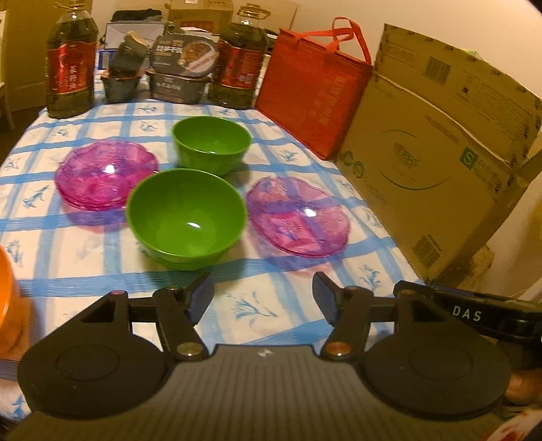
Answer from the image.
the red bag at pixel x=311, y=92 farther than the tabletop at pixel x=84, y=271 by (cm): 34.1
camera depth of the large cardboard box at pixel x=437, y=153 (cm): 36.7
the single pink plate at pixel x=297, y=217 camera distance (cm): 45.2
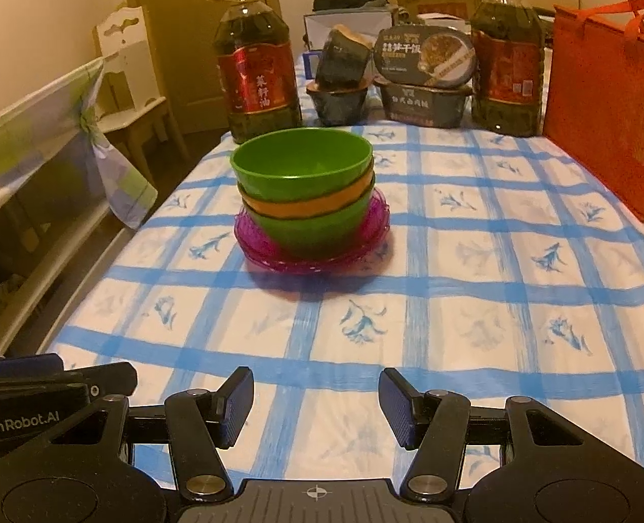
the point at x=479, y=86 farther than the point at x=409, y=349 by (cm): 33.6
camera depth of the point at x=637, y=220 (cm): 43.9
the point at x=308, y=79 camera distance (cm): 111.2
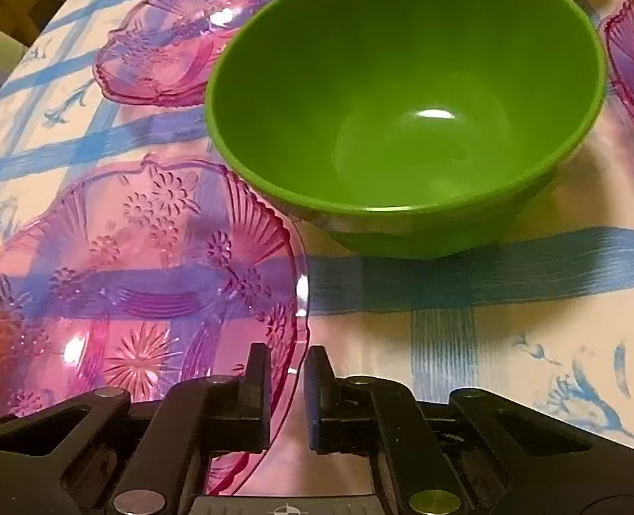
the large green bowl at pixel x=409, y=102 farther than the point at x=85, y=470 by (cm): 16.5
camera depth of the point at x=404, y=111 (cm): 23.1
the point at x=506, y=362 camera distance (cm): 17.7
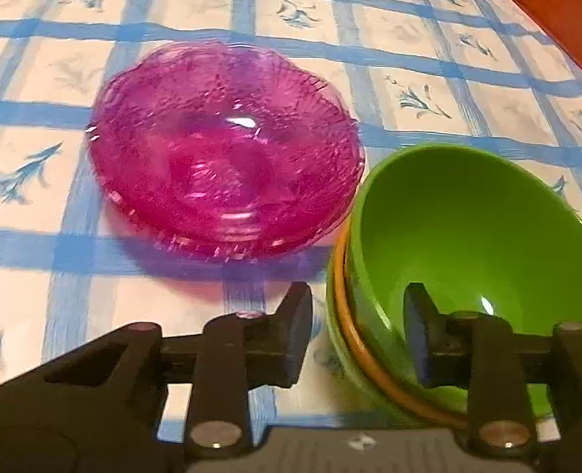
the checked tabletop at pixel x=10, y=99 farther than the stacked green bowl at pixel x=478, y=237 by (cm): 9.6
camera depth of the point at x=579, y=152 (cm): 44.8
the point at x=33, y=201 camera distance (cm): 31.3
